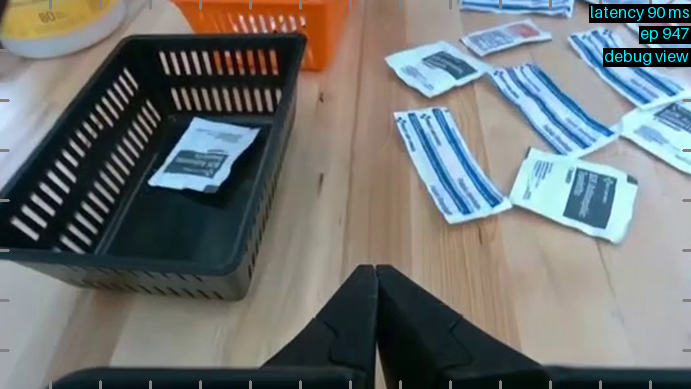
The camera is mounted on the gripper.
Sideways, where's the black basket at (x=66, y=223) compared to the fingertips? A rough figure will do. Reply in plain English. The lateral move that lines the hand up with the black basket at (x=66, y=223) is 14 cm to the left.
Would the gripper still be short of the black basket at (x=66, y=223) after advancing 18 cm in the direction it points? no
